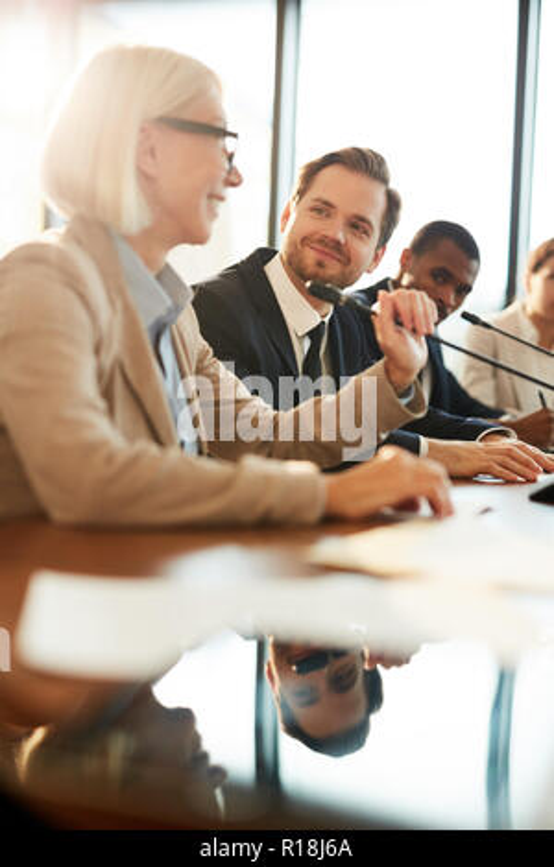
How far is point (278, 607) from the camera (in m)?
0.686
